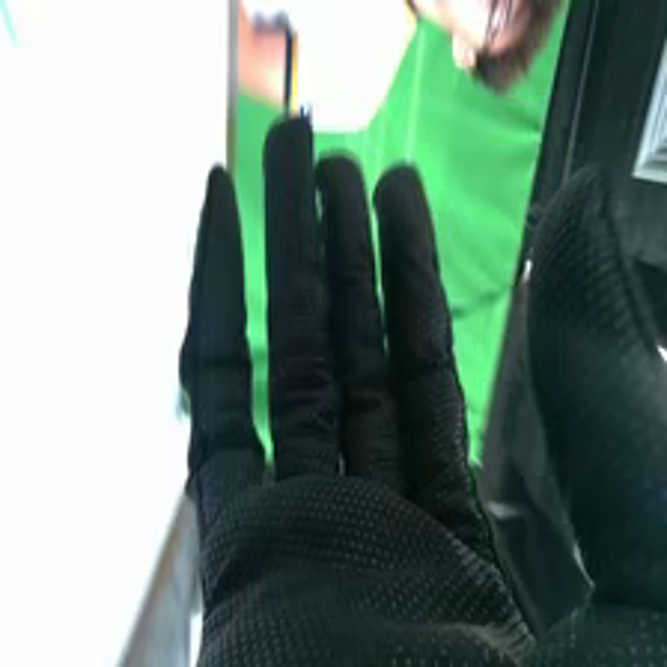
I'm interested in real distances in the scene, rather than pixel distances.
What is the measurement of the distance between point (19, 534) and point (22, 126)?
97 millimetres

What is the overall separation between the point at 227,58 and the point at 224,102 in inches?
1.24

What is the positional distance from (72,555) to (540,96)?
1781 millimetres

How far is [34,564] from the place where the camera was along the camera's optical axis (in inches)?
6.09

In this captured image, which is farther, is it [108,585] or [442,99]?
[442,99]

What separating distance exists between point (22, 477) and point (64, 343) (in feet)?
0.12

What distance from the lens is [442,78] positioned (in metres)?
1.44

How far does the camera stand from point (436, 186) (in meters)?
1.50

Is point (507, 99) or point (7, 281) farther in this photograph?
point (507, 99)

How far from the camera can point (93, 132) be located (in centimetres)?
17.3

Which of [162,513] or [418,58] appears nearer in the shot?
[162,513]

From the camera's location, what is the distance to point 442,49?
1422 millimetres

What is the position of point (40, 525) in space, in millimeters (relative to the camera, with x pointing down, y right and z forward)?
(51, -139, 156)

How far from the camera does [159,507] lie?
0.29 metres

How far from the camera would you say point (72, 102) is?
158mm

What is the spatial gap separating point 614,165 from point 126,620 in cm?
329.3

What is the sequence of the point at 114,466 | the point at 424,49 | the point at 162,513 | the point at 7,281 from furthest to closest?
1. the point at 424,49
2. the point at 162,513
3. the point at 114,466
4. the point at 7,281

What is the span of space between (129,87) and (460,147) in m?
1.49

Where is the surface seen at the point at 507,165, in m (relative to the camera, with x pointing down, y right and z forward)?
(-0.418, 0.765, 1.498)

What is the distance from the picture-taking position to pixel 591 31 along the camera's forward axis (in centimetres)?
265.0

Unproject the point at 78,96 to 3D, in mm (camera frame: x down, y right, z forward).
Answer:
(-64, -125, 161)

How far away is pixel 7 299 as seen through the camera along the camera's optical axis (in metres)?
0.13

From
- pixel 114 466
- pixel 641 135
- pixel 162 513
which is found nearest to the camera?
pixel 114 466
